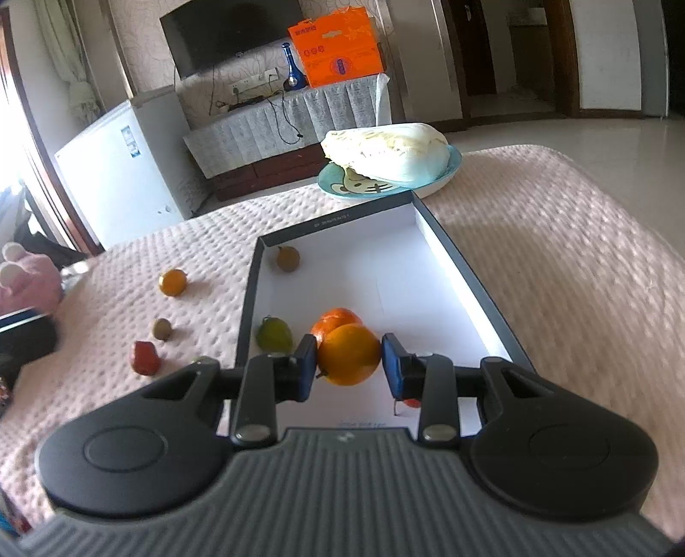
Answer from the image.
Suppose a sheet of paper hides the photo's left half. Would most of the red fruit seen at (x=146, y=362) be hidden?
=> yes
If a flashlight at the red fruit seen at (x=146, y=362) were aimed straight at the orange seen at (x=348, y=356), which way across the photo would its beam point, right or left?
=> right
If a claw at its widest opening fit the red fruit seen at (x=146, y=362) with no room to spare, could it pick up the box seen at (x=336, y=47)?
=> no
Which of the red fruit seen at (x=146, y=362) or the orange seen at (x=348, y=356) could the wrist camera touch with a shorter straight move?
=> the orange
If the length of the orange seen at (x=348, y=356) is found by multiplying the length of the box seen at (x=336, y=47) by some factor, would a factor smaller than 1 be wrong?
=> no
